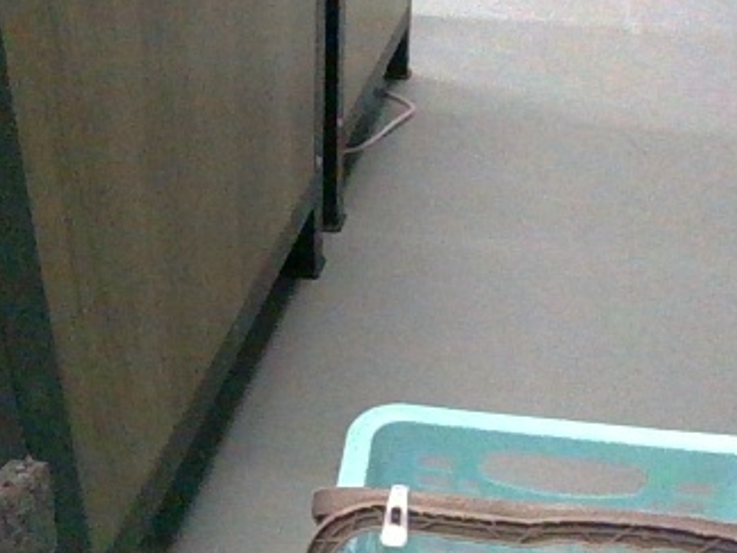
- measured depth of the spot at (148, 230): 577 mm
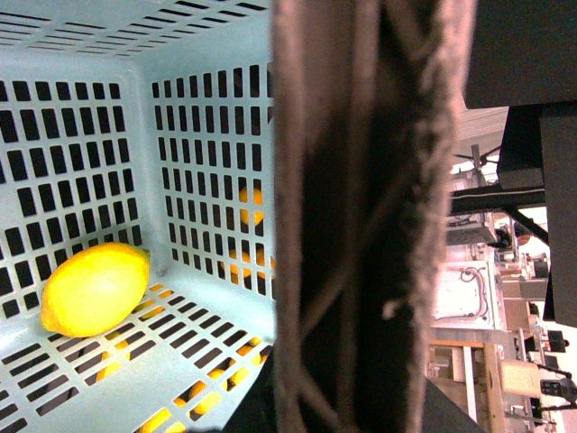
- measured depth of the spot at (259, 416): 50 mm
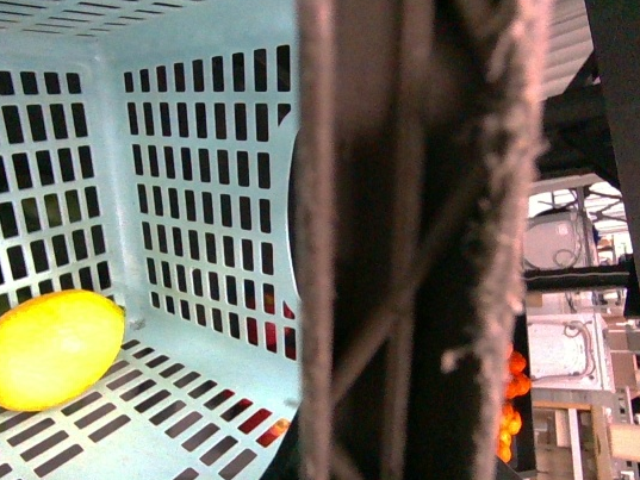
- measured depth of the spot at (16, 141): 267 mm
